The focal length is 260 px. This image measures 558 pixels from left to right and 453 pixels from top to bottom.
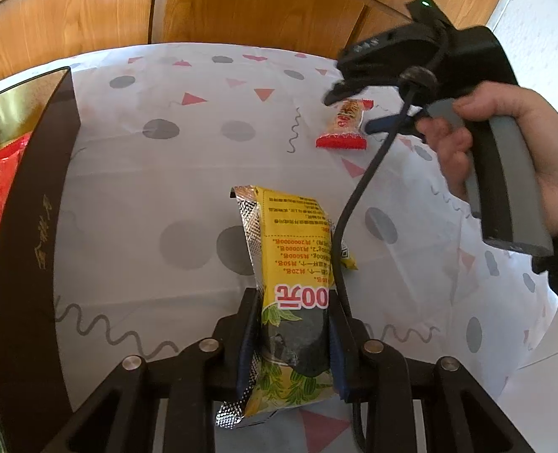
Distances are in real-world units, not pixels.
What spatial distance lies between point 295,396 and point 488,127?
17.0cm

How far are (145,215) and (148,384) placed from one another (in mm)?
97

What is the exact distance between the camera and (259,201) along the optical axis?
0.123 meters

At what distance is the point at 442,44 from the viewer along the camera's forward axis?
10.3 centimetres

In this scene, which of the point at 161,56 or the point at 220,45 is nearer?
the point at 161,56

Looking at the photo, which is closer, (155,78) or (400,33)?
(400,33)

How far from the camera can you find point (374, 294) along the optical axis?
0.464ft

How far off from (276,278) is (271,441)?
75 mm

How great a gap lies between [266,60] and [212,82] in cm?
13.1

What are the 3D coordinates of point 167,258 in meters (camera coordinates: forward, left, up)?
(0.122, 0.057, -0.016)

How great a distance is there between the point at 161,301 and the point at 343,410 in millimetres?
102

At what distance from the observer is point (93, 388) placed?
0.073m

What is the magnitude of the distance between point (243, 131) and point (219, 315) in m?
0.150

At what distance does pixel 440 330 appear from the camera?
0.448 ft

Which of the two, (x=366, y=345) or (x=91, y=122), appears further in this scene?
(x=91, y=122)

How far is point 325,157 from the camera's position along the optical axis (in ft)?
0.693

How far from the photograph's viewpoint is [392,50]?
0.435 feet

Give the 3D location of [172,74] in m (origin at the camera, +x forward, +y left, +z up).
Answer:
(0.239, 0.124, 0.175)

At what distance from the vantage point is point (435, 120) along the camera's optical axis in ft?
0.456

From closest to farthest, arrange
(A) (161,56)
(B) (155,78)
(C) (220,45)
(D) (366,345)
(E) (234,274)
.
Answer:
(D) (366,345), (E) (234,274), (B) (155,78), (A) (161,56), (C) (220,45)

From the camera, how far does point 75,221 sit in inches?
4.54

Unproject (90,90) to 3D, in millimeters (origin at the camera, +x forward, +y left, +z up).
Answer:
(189, 202, 145)

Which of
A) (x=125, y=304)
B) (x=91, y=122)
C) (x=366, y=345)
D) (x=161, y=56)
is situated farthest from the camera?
(x=161, y=56)
